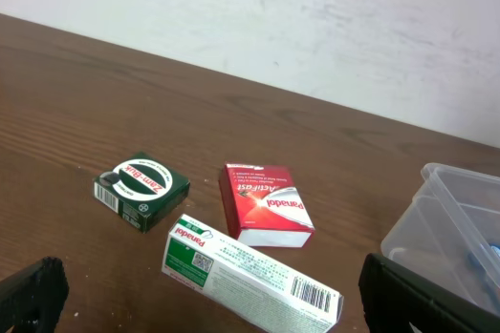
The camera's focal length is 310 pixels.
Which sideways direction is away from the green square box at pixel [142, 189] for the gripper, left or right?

Right.

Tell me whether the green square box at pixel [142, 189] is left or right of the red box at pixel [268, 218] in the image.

Left.

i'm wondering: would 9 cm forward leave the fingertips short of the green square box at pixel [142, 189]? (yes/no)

Yes.

